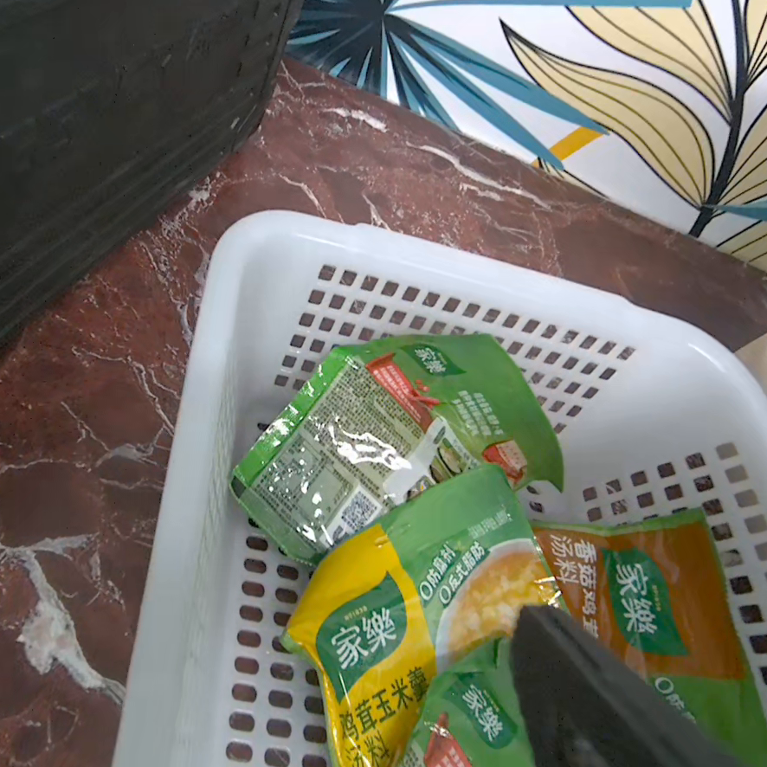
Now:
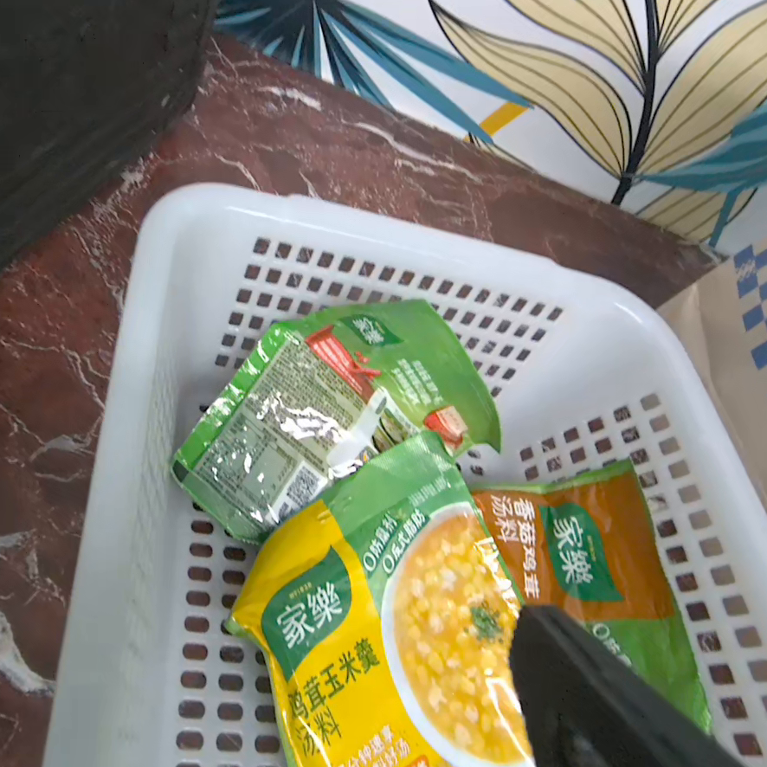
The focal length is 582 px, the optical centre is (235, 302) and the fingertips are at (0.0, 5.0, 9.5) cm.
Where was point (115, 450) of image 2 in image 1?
[185, 464]
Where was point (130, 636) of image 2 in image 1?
[191, 645]
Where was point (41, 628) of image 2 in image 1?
[102, 628]
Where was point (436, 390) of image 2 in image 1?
[497, 423]
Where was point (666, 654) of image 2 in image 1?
[734, 718]
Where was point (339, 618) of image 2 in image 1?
[393, 644]
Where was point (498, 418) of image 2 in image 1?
[561, 455]
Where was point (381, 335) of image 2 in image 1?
[443, 365]
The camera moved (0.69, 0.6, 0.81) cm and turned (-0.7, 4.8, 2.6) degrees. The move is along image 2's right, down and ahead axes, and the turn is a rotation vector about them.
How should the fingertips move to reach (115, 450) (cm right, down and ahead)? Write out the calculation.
Match in image 1: (185, 464)
Lens distortion: small
Without the rotation = (185, 464) rotated by (0.7, -4.8, -2.6) degrees = (143, 461)
Parallax in x = 143 - 115 = 28 px
Pixels from centre = 143 - 235 = -92 px
Depth = (focal length * move right - pixels from centre * move ahead) / parallax = (582 * 0.69 - (-92) * 0.81) / 28 = (401.58 - (-74.52)) / 28 = 476.1 / 28 = 17.0 cm
Right of the camera: about -3.5 cm
Down from the camera: about 4.1 cm
Offset = (right, down, depth) - fingertips = (-3.5, 4.1, 17.0) - (0.0, 5.0, 9.5) = (-3.5, -0.9, 7.5) cm
Between the fingers? no
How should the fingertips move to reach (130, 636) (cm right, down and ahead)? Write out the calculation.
Match in image 1: (191, 645)
Lens distortion: small
Without the rotation = (191, 645) rotated by (0.7, -4.8, -2.6) degrees = (158, 641)
Parallax in x = 158 - 130 = 28 px
Pixels from centre = 158 - 235 = -77 px
Depth = (focal length * move right - pixels from centre * move ahead) / parallax = (582 * 0.69 - (-77) * 0.81) / 28 = (401.58 - (-62.37)) / 28 = 463.95 / 28 = 16.6 cm
Right of the camera: about -3.0 cm
Down from the camera: about 8.9 cm
Offset = (right, down, depth) - fingertips = (-3.0, 8.9, 16.6) - (0.0, 5.0, 9.5) = (-3.0, 3.9, 7.1) cm
Between the fingers? no
